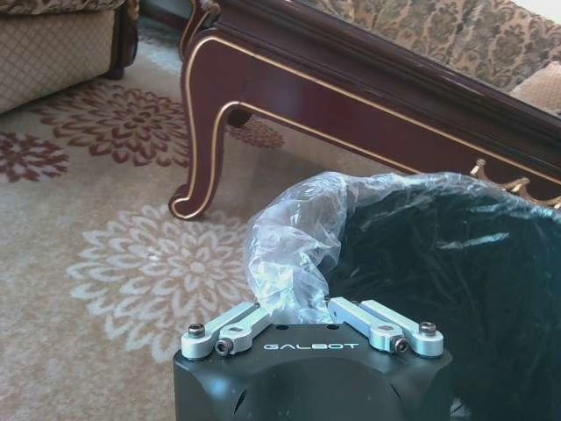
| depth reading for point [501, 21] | 207.5 cm |
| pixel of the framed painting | no framed painting in view |
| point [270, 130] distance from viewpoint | 151.2 cm |
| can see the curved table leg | yes |
